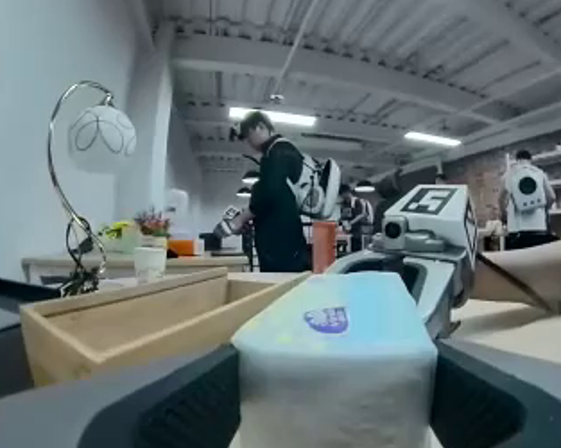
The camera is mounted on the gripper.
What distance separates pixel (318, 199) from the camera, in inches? Close to 65.6 in.
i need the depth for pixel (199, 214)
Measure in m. Around 5.278 m.
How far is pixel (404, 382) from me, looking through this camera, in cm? Close to 6.7 cm.
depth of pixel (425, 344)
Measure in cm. Pixel (425, 344) sits about 6.9 cm away.
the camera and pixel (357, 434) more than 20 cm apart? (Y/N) N
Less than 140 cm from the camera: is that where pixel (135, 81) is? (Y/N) N
